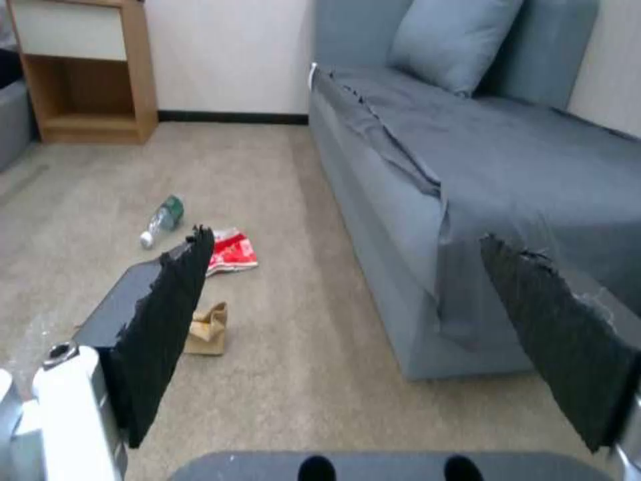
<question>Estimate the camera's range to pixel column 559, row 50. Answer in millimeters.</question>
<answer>1058 millimeters</answer>
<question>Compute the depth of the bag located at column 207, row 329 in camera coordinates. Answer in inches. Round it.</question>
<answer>25 inches</answer>
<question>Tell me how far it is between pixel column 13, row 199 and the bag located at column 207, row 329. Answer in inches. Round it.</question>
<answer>35 inches</answer>
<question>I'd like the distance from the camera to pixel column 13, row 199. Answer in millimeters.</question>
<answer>1034 millimeters</answer>
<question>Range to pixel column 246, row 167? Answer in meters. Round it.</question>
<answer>1.38 meters</answer>
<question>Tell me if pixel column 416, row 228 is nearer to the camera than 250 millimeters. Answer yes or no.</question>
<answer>no</answer>
